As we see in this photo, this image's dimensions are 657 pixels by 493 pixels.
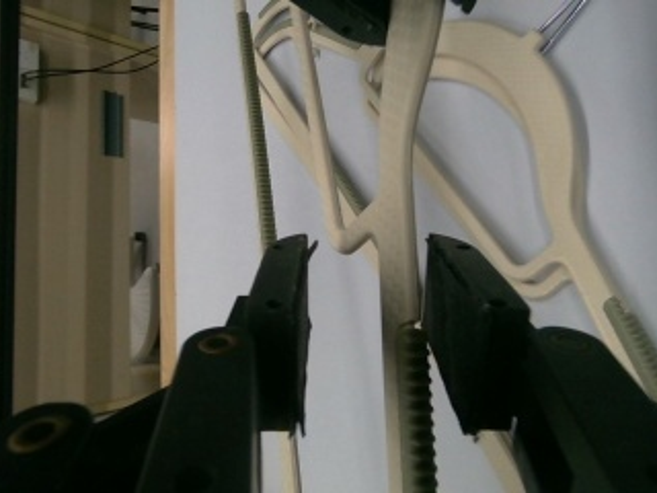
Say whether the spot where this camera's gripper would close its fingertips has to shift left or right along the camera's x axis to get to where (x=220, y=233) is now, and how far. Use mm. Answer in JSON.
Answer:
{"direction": "left", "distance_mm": 105}

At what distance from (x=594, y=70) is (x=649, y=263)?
78 millimetres

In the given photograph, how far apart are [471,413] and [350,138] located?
8.71 inches

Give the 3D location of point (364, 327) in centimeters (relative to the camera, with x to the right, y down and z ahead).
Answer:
(2.1, 4.8, 26.6)

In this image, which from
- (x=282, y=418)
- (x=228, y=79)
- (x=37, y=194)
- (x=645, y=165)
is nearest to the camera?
(x=282, y=418)

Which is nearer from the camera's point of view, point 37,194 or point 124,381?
point 37,194

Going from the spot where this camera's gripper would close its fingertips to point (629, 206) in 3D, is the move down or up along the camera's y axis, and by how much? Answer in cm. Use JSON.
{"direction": "up", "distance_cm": 2.2}

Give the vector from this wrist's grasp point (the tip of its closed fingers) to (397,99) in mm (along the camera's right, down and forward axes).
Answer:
(6, -38, -20)

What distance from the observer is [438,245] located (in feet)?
0.322

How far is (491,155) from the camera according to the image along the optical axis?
0.681ft

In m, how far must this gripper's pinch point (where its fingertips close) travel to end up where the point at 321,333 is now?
0.189

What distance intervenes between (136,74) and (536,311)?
1.692 metres

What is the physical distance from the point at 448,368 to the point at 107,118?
1588 millimetres

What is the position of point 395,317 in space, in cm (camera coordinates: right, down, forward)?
(1.3, 1.3, 8.5)

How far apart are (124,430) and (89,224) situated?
1478 millimetres

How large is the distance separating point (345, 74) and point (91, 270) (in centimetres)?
130.8

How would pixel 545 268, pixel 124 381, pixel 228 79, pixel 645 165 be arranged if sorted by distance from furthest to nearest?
pixel 124 381
pixel 228 79
pixel 545 268
pixel 645 165

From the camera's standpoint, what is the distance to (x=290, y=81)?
0.324 meters

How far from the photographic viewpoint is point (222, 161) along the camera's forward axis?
0.397m

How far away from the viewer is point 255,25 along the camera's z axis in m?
0.360

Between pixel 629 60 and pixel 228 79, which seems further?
pixel 228 79

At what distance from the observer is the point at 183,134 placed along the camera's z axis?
1.503 ft

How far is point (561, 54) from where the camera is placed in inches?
7.30

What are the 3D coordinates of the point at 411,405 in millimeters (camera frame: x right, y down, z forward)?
(15, 29, 81)

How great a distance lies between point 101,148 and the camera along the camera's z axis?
140.3cm

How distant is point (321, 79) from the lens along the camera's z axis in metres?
0.300
